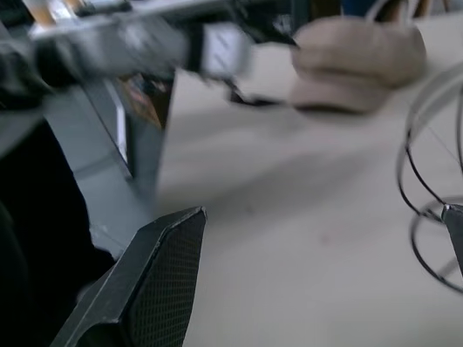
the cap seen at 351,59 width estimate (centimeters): 15
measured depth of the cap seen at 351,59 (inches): 20
